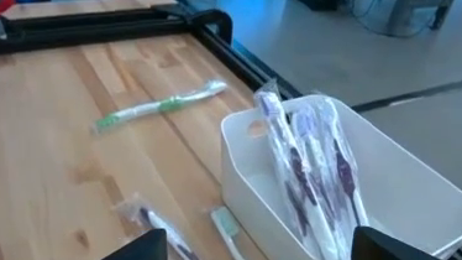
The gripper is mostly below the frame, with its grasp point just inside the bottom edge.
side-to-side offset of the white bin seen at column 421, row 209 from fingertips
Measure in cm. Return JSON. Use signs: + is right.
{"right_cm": 15.3}
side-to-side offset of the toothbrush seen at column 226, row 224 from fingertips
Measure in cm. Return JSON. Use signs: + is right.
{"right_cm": -1.5}
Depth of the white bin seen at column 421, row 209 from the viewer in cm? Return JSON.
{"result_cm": 34.4}
